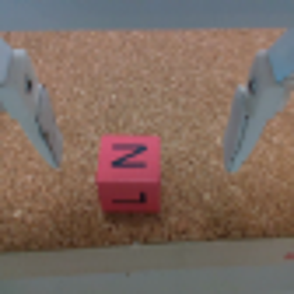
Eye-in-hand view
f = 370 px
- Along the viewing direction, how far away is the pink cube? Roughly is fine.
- 0.19 meters
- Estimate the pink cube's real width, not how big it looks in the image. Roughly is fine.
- 0.03 meters
